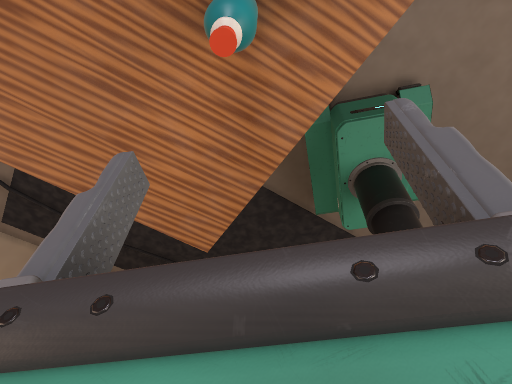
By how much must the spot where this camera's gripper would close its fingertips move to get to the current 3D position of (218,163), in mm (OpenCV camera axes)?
(-67, -30, 444)

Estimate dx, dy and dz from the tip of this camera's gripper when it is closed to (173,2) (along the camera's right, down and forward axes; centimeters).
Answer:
(-11.0, -23.2, 29.4)

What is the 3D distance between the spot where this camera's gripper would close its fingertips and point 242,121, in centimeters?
40.7

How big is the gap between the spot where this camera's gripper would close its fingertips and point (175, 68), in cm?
40.1

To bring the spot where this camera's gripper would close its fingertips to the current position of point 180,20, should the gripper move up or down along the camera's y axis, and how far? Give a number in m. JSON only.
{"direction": "up", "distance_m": 0.214}

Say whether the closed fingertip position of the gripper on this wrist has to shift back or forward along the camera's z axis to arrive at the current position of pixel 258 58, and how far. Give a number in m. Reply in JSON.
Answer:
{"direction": "forward", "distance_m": 0.335}

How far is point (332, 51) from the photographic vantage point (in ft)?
1.570

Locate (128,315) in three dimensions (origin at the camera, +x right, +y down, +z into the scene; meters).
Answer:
(-0.024, 0.023, 0.062)

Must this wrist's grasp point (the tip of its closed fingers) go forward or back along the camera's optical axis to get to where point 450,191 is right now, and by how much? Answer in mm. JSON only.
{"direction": "back", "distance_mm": 61}

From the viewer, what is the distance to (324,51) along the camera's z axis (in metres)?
0.479

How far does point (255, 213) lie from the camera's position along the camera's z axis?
1676 mm

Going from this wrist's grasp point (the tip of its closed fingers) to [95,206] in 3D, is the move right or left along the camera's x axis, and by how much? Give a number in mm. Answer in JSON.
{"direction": "left", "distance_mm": 58}

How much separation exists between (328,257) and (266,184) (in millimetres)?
1518

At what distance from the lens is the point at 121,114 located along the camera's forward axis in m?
0.543

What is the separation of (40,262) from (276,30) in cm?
44.7

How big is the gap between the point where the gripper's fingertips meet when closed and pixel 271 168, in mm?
450

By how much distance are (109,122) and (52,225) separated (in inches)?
58.53

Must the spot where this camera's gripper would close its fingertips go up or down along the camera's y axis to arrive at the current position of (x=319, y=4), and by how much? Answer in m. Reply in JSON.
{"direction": "up", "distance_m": 0.228}

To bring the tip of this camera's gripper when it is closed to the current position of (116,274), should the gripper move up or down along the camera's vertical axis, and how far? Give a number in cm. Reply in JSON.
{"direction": "down", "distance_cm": 3.8}

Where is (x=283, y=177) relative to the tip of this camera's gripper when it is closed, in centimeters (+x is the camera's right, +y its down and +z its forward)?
(12.7, -4.7, 140.3)
